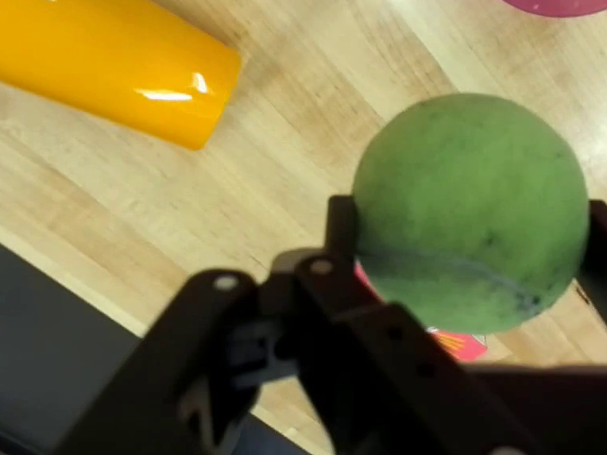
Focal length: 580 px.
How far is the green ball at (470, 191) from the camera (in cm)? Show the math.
True span ≈ 6.4 cm
Edges: (470, 94), (470, 333)
Span in the image = 333 - 94 = 239 px
Depth = focal length * true span / span in the image = 580 * 6.4 / 239 = 15.5 cm
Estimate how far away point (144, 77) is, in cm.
30.8
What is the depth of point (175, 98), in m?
0.317
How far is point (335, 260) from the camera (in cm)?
12.3
